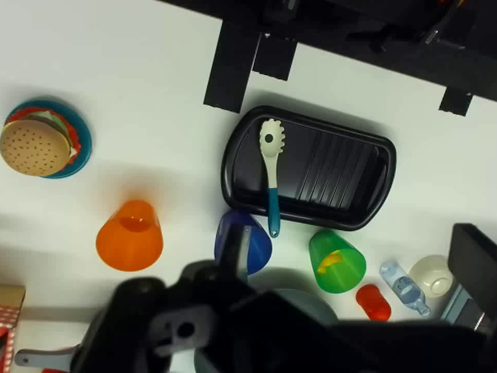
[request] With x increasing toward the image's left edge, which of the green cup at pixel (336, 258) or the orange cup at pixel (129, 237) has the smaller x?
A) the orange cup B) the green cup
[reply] B) the green cup
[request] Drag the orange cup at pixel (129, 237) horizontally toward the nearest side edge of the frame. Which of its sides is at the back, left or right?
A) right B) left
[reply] A) right
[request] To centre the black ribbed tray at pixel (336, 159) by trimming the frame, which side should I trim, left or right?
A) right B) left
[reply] B) left
